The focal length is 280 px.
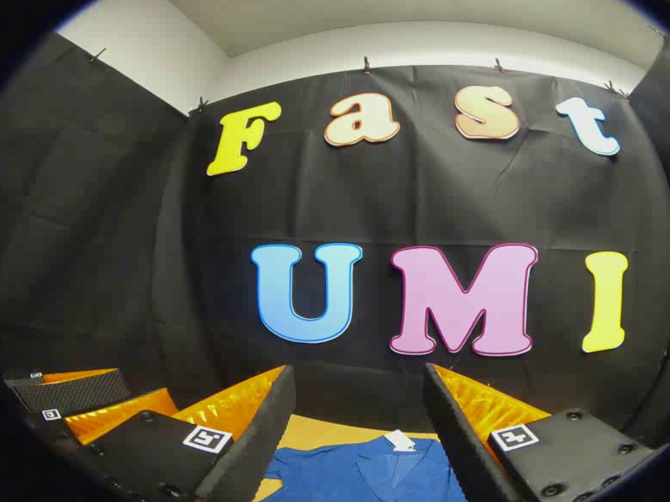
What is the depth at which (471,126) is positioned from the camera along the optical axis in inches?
25.37

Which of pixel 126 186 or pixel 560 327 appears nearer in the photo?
pixel 560 327

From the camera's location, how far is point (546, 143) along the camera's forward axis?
553 mm

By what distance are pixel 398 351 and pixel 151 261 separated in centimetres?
82.9

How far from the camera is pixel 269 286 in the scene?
77.2cm

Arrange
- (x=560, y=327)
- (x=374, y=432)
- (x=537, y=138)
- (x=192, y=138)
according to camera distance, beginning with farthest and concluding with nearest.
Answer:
(x=192, y=138), (x=374, y=432), (x=537, y=138), (x=560, y=327)

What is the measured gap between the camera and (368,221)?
706 millimetres

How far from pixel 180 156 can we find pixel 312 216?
1.991ft

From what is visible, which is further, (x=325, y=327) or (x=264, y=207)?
(x=264, y=207)

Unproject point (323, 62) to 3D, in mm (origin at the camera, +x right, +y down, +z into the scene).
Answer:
(-66, -939, 931)

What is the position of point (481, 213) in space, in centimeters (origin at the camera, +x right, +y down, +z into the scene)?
(36.2, -10.7, 60.6)

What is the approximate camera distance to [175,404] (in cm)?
71.7

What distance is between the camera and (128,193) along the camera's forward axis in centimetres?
71.1

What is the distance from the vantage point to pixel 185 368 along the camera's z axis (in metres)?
0.758

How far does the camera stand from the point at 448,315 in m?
0.602

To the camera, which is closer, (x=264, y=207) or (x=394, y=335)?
(x=394, y=335)

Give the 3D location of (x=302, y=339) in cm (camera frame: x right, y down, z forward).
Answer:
(-9.3, 27.9, 72.0)

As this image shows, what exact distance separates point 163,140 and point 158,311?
0.696 meters

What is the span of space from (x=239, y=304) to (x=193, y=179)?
1.779 feet

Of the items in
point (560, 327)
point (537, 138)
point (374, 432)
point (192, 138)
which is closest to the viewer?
point (560, 327)

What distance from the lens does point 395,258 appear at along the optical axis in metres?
0.668

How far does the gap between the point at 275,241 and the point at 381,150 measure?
427 millimetres

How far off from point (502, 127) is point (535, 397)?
864mm
